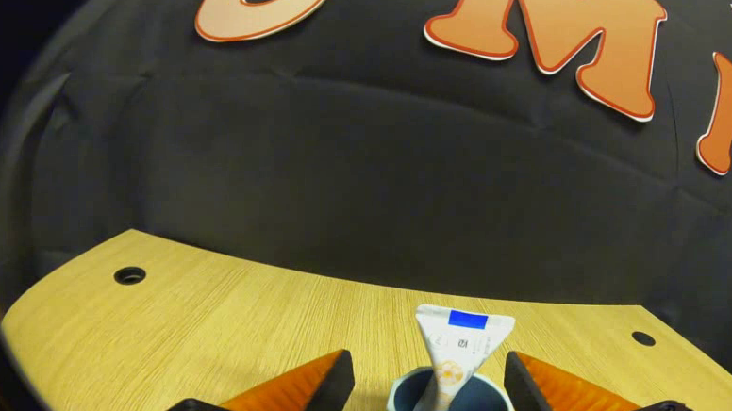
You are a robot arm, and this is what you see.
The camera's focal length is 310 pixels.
Measured from the camera, pixel 506,141 is 36 centimeters away.
The range from the camera to pixel 258,231 is 46 centimeters.
In this photo, of pixel 547,348 and pixel 552,204, the more distant one is pixel 552,204.
The distance separating pixel 332,407 and pixel 592,31 is roughly 54 centimeters.
The additional distance from the camera to pixel 334,205, beyond pixel 332,407, is 32 centimeters.
